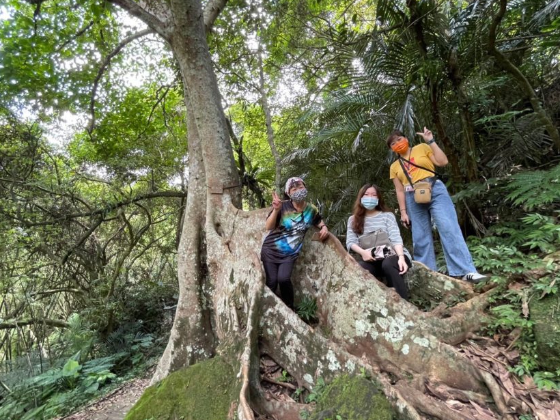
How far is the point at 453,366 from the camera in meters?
2.37

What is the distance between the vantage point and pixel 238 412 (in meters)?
2.25

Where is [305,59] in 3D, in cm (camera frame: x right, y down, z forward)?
(58, -345, 731)

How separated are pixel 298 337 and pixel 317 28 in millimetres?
5825

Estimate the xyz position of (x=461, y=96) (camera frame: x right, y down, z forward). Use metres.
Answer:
(2.45, -1.53, 4.36)

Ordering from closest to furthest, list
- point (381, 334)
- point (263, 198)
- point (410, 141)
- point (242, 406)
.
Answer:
point (242, 406) → point (381, 334) → point (410, 141) → point (263, 198)

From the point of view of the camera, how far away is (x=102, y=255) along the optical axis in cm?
864

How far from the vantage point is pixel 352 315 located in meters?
2.98

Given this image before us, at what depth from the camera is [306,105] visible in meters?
7.55

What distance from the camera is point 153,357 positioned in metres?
6.86

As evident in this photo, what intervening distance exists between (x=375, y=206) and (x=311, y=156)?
3004 millimetres

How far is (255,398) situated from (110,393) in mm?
4188

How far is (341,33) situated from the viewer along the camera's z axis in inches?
185

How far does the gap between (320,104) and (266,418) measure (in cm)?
538

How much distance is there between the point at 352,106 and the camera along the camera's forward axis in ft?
16.9

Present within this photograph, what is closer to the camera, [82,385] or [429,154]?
[429,154]

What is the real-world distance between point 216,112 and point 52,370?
5635 mm

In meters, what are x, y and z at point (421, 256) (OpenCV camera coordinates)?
(1.67, 0.55, 3.78)

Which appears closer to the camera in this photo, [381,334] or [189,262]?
[381,334]

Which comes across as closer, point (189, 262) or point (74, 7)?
point (189, 262)

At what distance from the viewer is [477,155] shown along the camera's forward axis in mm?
5002

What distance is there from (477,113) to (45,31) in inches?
312

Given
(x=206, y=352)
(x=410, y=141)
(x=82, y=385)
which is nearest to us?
(x=206, y=352)
